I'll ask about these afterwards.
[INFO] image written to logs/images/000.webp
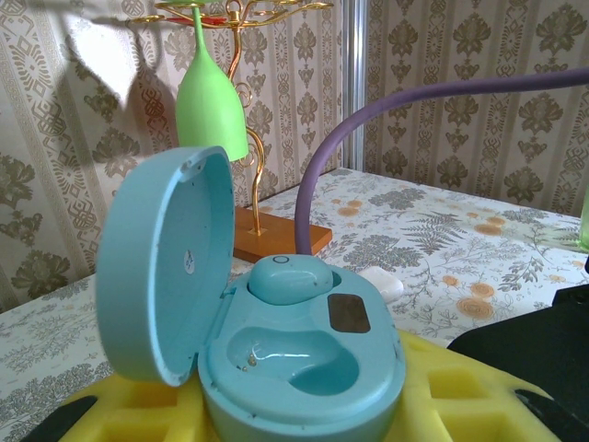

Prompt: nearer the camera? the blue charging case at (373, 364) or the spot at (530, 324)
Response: the blue charging case at (373, 364)

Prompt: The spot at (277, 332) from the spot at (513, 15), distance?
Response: Approximately 76.7 cm.

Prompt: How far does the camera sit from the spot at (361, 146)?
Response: Roughly 92.1 cm from the viewpoint.

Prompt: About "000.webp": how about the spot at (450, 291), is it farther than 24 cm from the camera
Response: Yes.

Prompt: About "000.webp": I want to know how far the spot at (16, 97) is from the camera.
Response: Roughly 42.5 cm from the viewpoint.

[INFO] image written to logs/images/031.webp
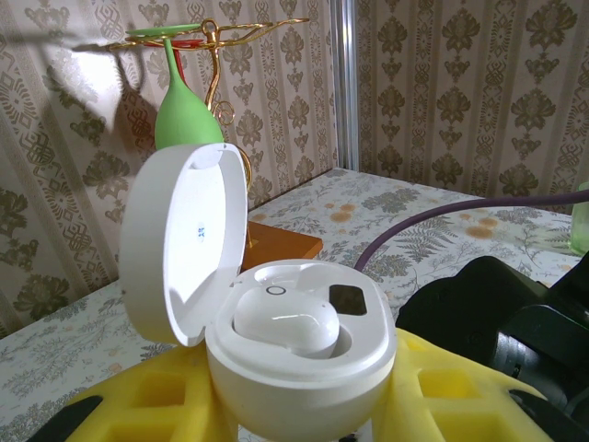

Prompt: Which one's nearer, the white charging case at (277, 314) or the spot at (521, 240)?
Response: Pretty sure it's the white charging case at (277, 314).

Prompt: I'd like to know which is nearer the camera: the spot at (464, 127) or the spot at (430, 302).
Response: The spot at (430, 302) is the nearer one.

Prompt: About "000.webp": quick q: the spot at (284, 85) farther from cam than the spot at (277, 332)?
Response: Yes.

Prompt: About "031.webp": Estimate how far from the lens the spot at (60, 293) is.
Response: About 53.0 cm.

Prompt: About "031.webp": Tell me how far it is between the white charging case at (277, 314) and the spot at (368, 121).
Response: Somewhere around 86.1 cm.

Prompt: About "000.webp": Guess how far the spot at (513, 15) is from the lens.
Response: 61.9 cm or so.

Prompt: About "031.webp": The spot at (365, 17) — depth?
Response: About 77.1 cm from the camera.

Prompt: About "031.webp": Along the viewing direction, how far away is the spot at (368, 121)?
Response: It's 87.3 cm away.

